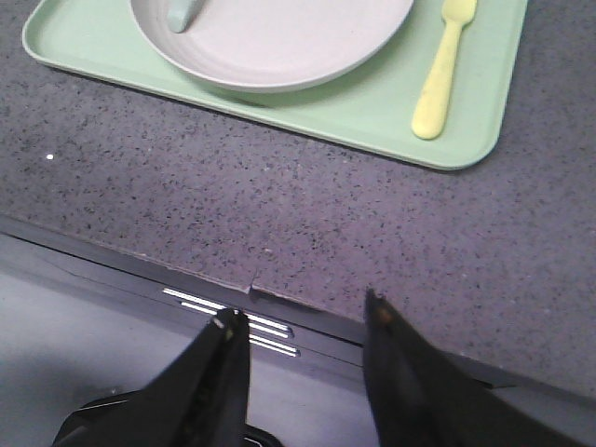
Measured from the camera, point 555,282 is 286 mm away.
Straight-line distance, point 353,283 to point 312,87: 153 mm.
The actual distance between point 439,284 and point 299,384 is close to 802 mm.
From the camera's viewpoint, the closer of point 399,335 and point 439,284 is point 399,335.
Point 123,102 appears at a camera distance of 353 mm.
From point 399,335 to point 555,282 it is 239 mm.
